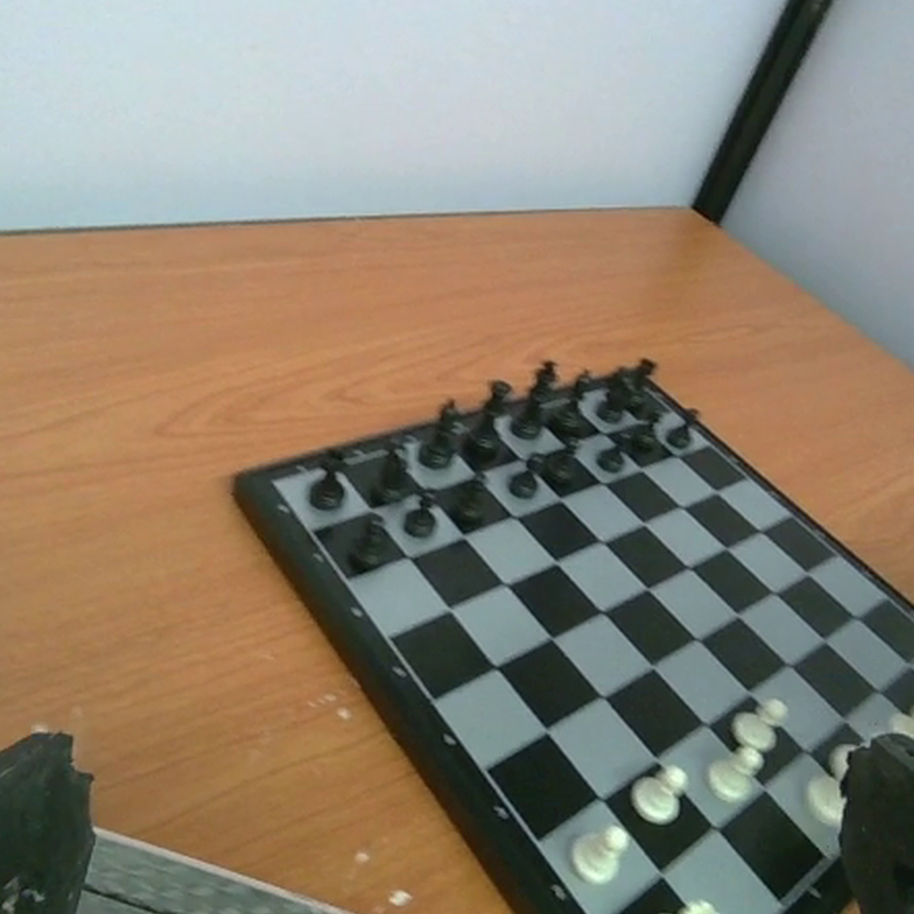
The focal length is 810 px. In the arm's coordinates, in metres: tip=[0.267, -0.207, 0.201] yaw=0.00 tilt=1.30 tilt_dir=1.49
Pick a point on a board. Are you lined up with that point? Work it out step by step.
Board: pixel (570, 645)
Going straight down, the gripper lands: below the picture
Offset right in the picture ≈ 0.092 m
Offset up in the picture ≈ 0.169 m
Picture right, in the arm's axes = (cos(yaw), sin(yaw)) = (cos(0.00), sin(0.00)) = (1.000, 0.000)
Picture up, in the arm's axes = (-sin(yaw), cos(yaw)) = (0.000, 1.000)
Move = offset right × picture right + offset up × picture up = 0.092 × (1.000, 0.000) + 0.169 × (0.000, 1.000) = (0.092, 0.169) m
Target = tip + move = (0.267, -0.207) + (0.092, 0.169) = (0.359, -0.038) m
Length of the move = √(0.092² + 0.169²) = 0.192 m
Lined up (within 0.02 m)? 0.192 ≥ 0.02, so no
